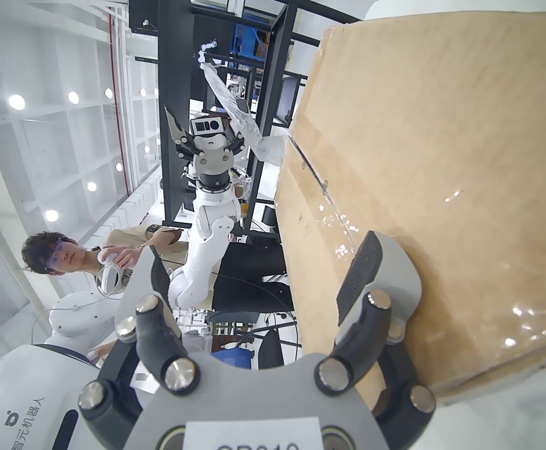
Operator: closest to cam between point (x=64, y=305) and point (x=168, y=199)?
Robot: point (x=64, y=305)
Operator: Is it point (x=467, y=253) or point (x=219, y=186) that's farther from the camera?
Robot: point (x=219, y=186)
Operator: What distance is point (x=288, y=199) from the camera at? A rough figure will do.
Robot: 25 centimeters
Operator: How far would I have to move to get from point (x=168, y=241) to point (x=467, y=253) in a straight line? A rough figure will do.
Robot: 104 centimeters
